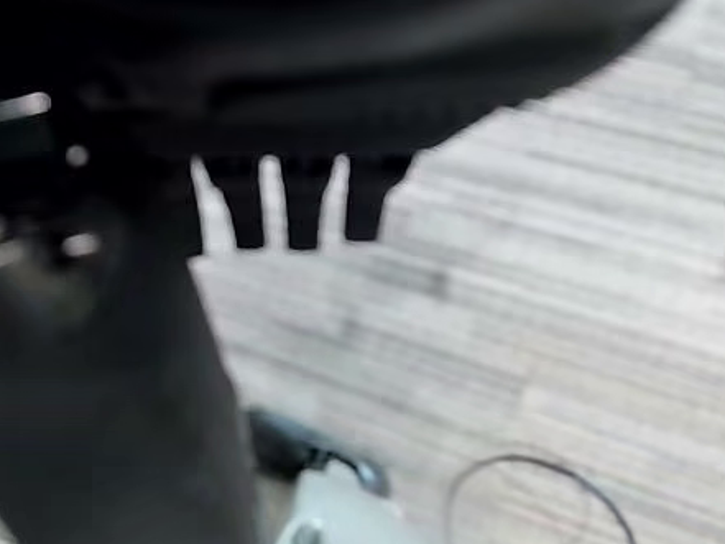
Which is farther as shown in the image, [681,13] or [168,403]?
[681,13]

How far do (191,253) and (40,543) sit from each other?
0.053m

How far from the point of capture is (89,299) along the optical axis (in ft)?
0.207

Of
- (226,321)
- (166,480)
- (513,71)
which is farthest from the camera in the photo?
(226,321)

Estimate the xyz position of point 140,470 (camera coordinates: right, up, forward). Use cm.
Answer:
(-3.6, -3.2, 7.7)

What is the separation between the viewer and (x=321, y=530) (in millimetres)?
280

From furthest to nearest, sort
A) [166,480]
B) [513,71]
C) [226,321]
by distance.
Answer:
1. [226,321]
2. [166,480]
3. [513,71]

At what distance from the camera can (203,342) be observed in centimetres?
8.4

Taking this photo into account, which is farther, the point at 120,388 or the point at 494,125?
the point at 494,125

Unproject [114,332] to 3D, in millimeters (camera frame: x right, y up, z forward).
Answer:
(-35, -9, 67)

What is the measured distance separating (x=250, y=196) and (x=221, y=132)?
0.147 ft

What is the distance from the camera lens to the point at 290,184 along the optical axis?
10.8cm

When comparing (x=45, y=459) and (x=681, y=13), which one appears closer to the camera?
(x=45, y=459)

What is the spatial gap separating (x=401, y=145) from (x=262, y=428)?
50.6 centimetres

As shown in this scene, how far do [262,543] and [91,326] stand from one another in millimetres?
75

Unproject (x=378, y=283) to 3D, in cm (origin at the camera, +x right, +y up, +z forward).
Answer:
(1.7, -1.3, 58.4)

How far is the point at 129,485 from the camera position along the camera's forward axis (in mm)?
77

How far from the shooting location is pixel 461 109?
6.3cm

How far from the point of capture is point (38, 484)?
0.071 m

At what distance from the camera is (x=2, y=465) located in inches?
2.70

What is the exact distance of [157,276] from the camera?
7.2cm

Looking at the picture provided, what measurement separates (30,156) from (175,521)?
0.214ft

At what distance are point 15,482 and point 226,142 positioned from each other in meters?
0.060
